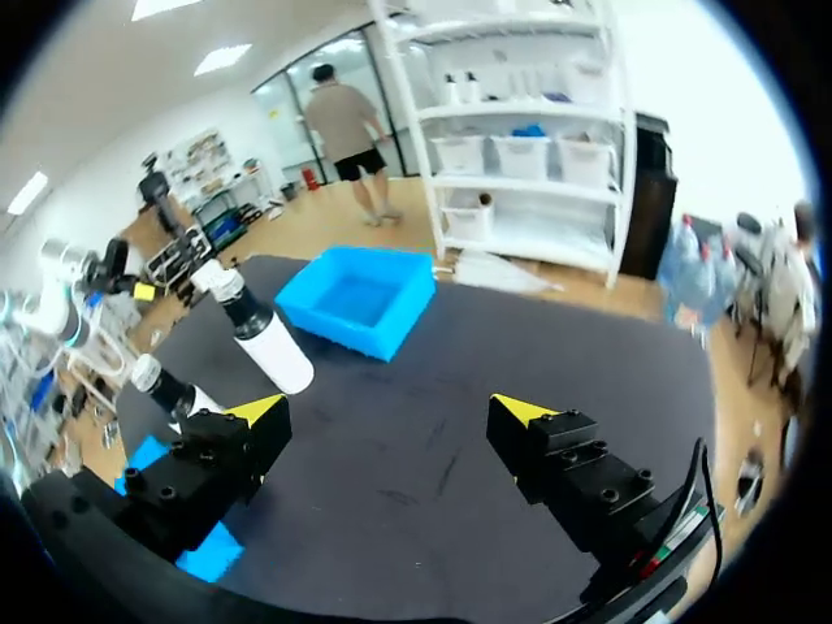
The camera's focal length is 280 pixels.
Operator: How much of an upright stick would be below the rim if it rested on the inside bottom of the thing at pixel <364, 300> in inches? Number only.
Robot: 3
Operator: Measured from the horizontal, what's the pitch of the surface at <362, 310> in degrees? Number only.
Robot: 1
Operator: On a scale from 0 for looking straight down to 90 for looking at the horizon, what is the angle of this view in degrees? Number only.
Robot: 46
